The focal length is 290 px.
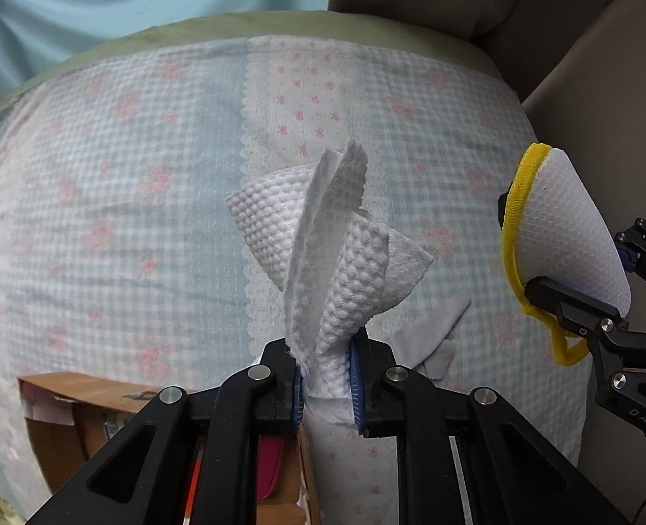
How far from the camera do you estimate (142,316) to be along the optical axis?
0.284 meters

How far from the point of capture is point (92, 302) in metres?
0.275

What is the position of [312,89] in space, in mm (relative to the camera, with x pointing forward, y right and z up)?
(361, -15, 247)

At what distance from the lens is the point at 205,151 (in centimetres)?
32.7

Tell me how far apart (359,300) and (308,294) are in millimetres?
16

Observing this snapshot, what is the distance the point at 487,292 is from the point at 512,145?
272 mm

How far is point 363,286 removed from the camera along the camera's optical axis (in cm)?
8.8

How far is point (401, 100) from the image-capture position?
14.85 inches

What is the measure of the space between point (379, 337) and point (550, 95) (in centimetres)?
73.5

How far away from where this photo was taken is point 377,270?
0.286 ft

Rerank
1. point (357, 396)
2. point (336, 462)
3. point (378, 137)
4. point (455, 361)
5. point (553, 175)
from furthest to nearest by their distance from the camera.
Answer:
point (378, 137) → point (455, 361) → point (336, 462) → point (553, 175) → point (357, 396)

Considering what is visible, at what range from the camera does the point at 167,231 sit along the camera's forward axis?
30.5 centimetres

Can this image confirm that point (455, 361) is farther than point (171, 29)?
No

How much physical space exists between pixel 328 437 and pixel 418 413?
0.273 meters

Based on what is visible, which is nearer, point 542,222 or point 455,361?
point 542,222

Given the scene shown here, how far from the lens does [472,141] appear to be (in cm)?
37.7

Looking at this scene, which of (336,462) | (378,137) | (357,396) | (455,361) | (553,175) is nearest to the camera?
(357,396)

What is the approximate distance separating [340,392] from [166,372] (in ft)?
0.893

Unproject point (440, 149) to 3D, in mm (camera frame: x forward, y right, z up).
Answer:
(369, 169, 161)

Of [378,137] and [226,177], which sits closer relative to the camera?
[226,177]

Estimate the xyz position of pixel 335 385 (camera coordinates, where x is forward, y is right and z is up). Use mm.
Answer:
(94, 4, -43)

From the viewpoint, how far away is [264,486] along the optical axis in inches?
9.06

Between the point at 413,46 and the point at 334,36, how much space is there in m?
0.155
